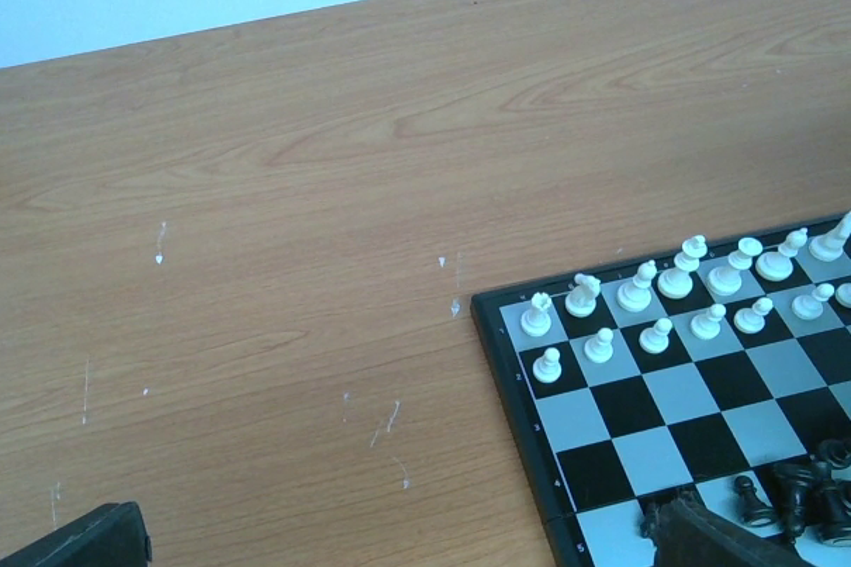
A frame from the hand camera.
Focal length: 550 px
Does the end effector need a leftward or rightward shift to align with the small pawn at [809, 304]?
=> Hmm, right.
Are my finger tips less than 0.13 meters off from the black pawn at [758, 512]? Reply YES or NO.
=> NO.
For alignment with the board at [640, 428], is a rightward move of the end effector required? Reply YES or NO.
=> YES.
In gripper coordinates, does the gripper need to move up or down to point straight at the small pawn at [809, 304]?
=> In the gripper frame, the vertical direction toward the small pawn at [809, 304] is down.
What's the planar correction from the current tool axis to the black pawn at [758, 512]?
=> Shift 0.172 meters to the right and 0.113 meters down.
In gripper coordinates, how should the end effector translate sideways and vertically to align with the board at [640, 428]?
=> In the tool frame, pointing the fingers straight at the board at [640, 428] calls for a shift of 0.131 meters to the right and 0.097 meters down.
